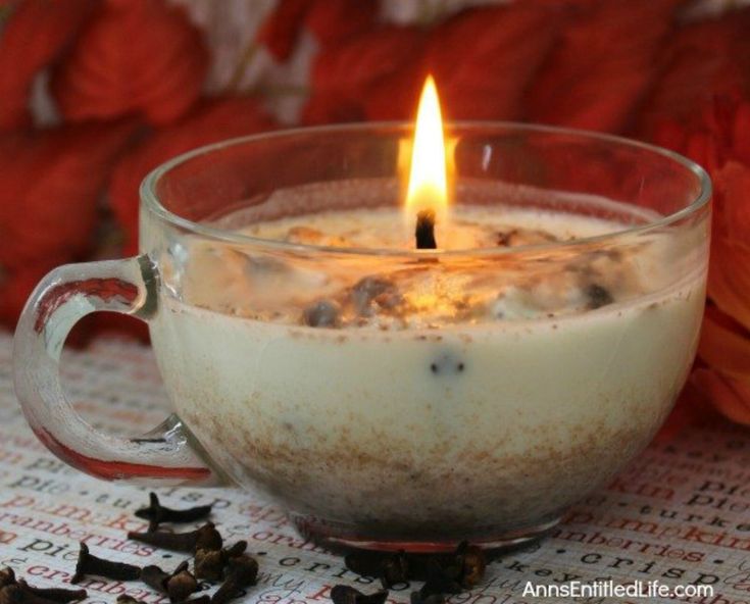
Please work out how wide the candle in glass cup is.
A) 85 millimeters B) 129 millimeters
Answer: A
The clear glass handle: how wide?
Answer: 28 millimeters.
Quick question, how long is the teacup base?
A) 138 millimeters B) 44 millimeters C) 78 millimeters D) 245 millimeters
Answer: B
